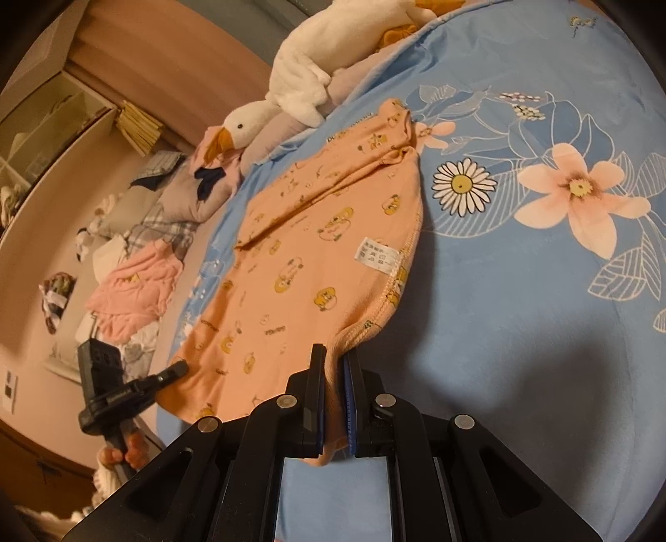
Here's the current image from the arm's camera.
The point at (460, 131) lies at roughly 212mm from the camera.
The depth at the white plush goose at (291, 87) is 515mm.
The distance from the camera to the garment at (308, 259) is 282mm.
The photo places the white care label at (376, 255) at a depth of 210mm.
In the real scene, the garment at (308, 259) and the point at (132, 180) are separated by 1601mm, point to point.
